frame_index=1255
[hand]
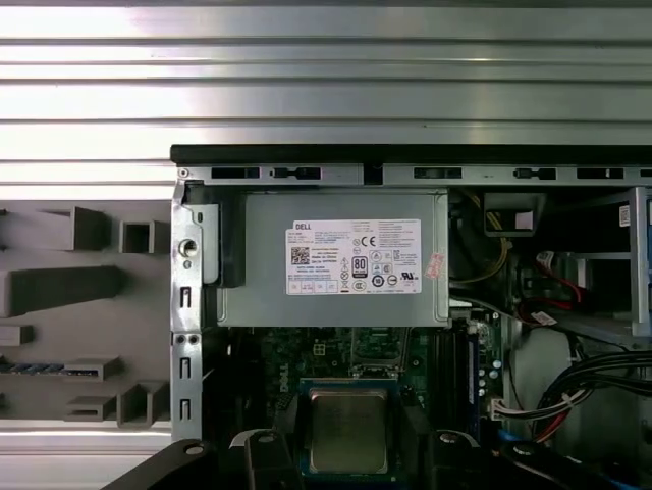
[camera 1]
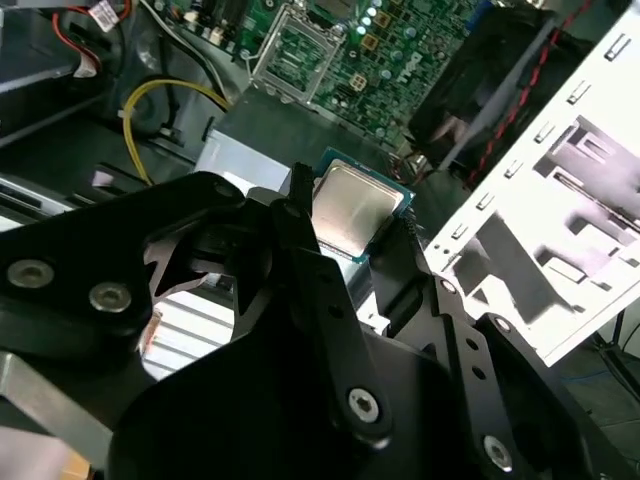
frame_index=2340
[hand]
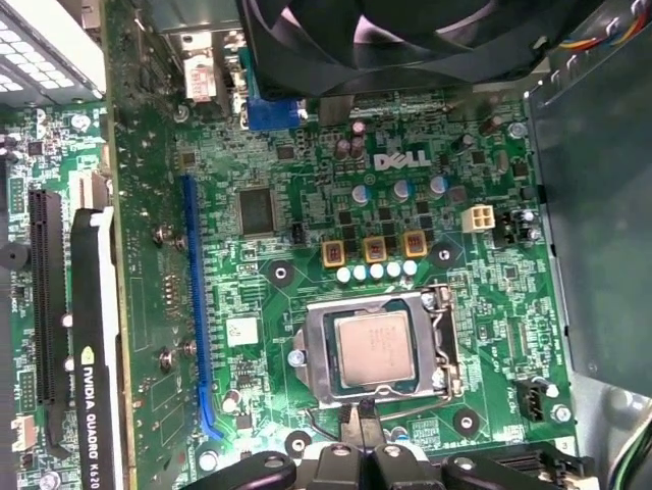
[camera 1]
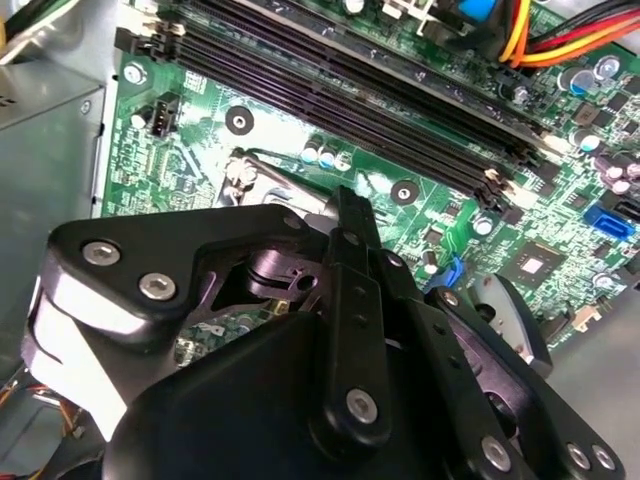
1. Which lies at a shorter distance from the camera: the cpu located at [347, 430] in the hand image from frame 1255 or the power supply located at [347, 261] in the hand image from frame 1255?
cpu
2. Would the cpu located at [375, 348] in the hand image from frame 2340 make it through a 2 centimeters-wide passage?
No.
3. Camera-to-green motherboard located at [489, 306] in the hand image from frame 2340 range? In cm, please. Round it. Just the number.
18
